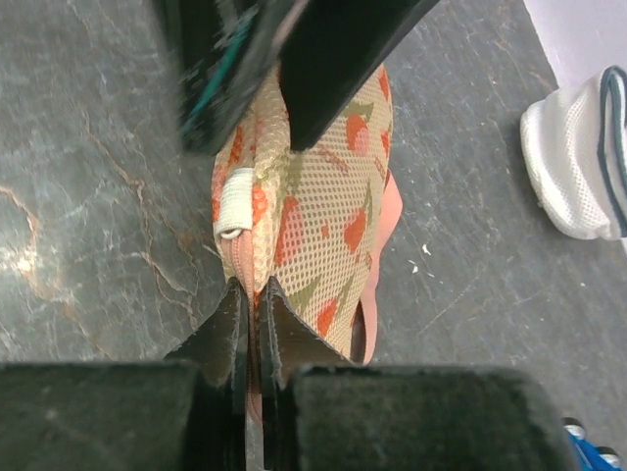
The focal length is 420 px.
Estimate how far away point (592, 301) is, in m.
0.46
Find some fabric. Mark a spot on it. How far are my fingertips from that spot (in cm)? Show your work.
Where the fingertips would meet: pixel (255, 284), depth ≈ 15.0 cm
Fabric: pixel (575, 141), depth ≈ 41.8 cm
Forward = object depth − fingertip depth = 41.8 − 15.0 = 26.8 cm
Right of the fingertips ≈ 31.5 cm
Down from the fingertips ≈ -11.1 cm
Straight-line distance = √(forward² + right² + down²) = √(26.8² + 31.5² + (-11.1)²) = 42.8 cm
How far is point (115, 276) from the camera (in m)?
0.25
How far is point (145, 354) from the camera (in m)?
0.24
